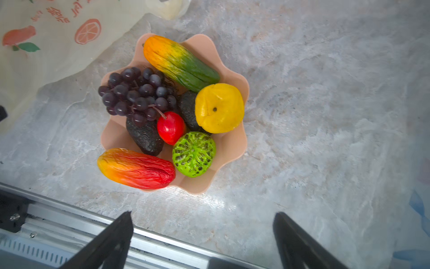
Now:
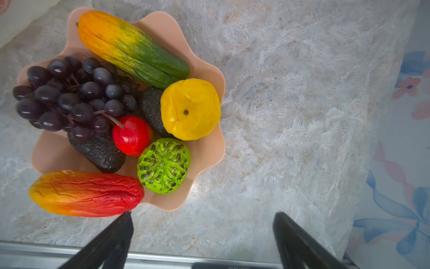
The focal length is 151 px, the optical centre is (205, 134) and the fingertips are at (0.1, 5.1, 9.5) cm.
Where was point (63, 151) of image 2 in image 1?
[121, 135]
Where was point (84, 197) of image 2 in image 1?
[134, 168]
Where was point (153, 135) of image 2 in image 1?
[186, 129]
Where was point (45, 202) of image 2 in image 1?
[107, 168]
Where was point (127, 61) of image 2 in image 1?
[173, 70]
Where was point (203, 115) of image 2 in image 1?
[229, 110]
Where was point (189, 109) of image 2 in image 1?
[217, 106]
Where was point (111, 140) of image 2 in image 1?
[155, 129]
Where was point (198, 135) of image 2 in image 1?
[224, 129]
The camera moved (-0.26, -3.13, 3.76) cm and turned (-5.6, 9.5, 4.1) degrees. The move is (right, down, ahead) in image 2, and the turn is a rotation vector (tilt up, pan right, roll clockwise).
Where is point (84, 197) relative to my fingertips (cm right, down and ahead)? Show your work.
Match in image 1: (134, 168)
Lens distortion: small
Without the rotation = (134, 168) rotated by (5.6, -9.5, -4.1) degrees = (105, 162)
Disparity in y = 162 - 197 = -35 px
Pixels from centre = 162 - 134 = 28 px
Depth = (focal length * move down - pixels from centre * move ahead) / disparity = (151 * (-3.13) - 28 * 3.76) / (-35) = (-472.63 - 105.28) / (-35) = -577.91 / (-35) = 16.5 cm
Right of the camera: about -13.2 cm
Down from the camera: about 6.5 cm
From the fingertips = (right, down, depth) - fingertips = (-13.2, 6.5, 16.5) - (0.1, 5.1, 9.5) = (-13.3, 1.4, 7.0) cm
Between the fingers? no
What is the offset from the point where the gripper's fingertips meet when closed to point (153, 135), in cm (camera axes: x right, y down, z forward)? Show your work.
Match in image 1: (186, 129)
Lens distortion: small
Without the rotation = (186, 129) rotated by (5.6, -9.5, -4.1) degrees = (159, 116)
Disparity in y = 116 - 135 = -19 px
Pixels from centre = 116 - 134 = -18 px
Depth = (focal length * move down - pixels from centre * move ahead) / disparity = (151 * (-3.13) - (-18) * 3.76) / (-19) = (-472.63 - (-67.68)) / (-19) = -404.95 / (-19) = 21.3 cm
Right of the camera = (x - centre x) * depth / focal length = (153 - 205) * 21.3 / 151 = -7.3 cm
Down from the camera = (y - centre y) * depth / focal length = (135 - 134) * 21.3 / 151 = 0.1 cm
From the fingertips = (right, down, depth) - fingertips = (-7.3, 0.1, 21.3) - (0.1, 5.1, 9.5) = (-7.4, -5.0, 11.8) cm
Between the fingers? no
